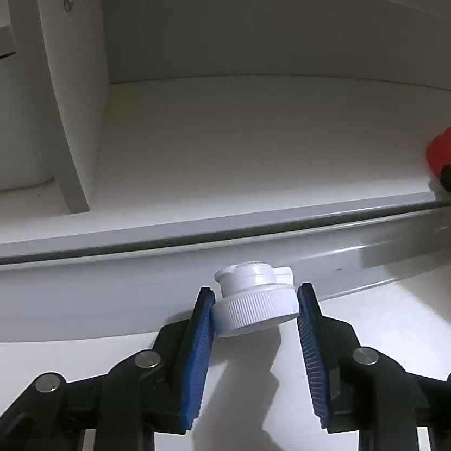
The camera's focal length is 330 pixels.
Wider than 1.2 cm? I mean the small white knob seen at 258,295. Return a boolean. true
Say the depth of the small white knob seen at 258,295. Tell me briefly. The distance between the lens and the small white knob seen at 258,295 is 10.8 cm.
